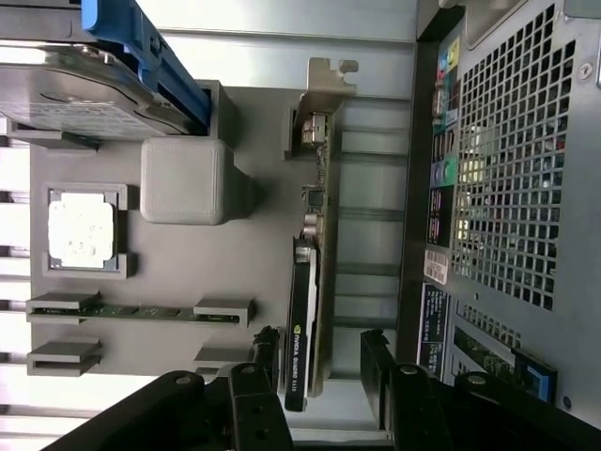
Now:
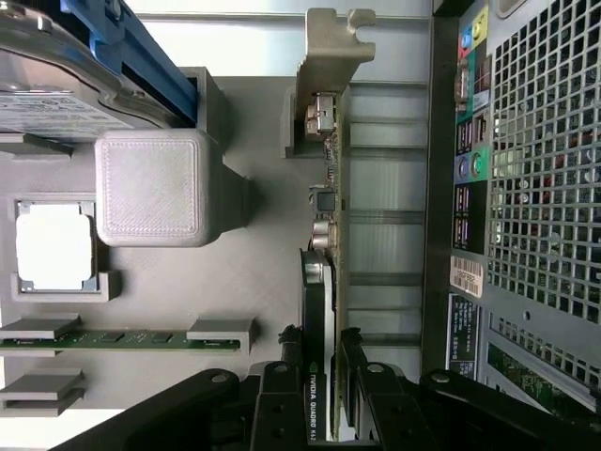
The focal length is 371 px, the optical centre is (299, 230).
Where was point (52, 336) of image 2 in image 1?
[77, 307]
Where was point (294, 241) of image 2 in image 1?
[289, 232]
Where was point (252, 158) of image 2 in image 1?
[255, 158]
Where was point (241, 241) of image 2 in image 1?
[243, 231]
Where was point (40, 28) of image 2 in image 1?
[106, 62]
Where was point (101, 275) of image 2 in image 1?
[121, 256]
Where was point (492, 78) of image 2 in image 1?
[460, 99]
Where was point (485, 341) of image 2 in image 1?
[452, 325]
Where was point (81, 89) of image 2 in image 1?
[123, 101]
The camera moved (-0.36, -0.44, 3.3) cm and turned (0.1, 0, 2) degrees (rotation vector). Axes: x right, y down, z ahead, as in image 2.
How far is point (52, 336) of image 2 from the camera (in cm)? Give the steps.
Same point in image 1: (77, 307)
Lens distortion: small
Without the rotation = (77, 307) rotated by (-0.1, 0, -2) degrees = (80, 315)
Disparity in x = 80 - 52 = 28 px
Pixels from centre = 80 - 299 = -219 px
Depth = (focal length * move right - pixels from centre * move ahead) / disparity = (371 * (-0.36) - (-219) * 3.3) / 28 = (-133.56 - (-722.7)) / 28 = 589.14 / 28 = 21.0 cm
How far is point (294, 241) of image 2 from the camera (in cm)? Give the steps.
Same point in image 1: (289, 232)
Lens distortion: small
Without the rotation = (289, 232) rotated by (-0.1, 0, -2) degrees = (289, 233)
Disparity in y = 233 - 241 = -8 px, too small to triangulate
Depth ~ 23.3 cm
